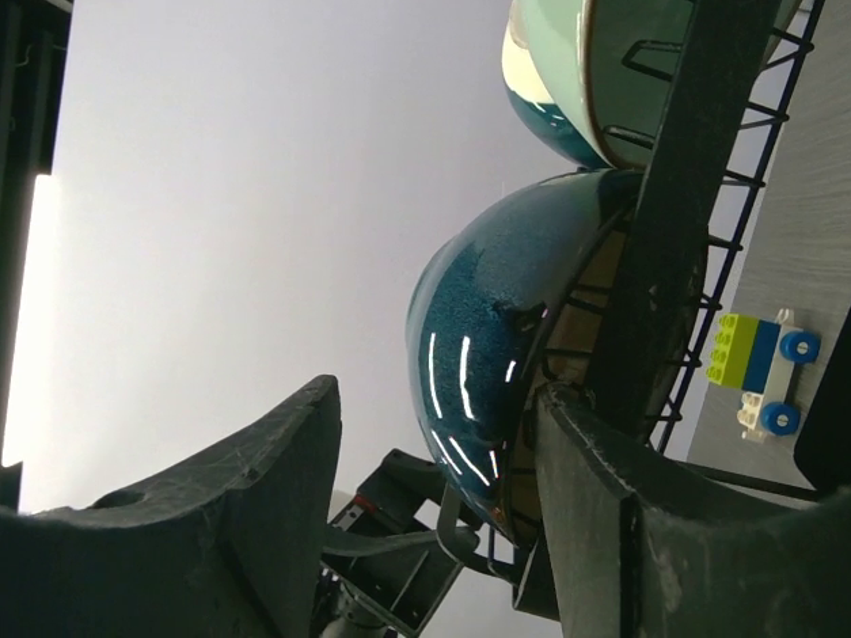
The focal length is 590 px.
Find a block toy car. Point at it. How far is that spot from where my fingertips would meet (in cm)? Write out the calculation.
Where the fingertips would meet: at (434, 391), depth ≈ 14.9 cm
Block toy car: at (763, 346), depth ≈ 50.6 cm
Forward = object depth − fingertip depth = 50.6 − 14.9 = 35.7 cm
Right of the fingertips ≈ 27.8 cm
Down from the fingertips ≈ 0.6 cm
Straight-line distance = √(forward² + right² + down²) = √(35.7² + 27.8² + 0.6²) = 45.3 cm
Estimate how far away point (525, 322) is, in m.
0.140
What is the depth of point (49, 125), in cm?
205.6
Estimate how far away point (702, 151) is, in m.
0.135
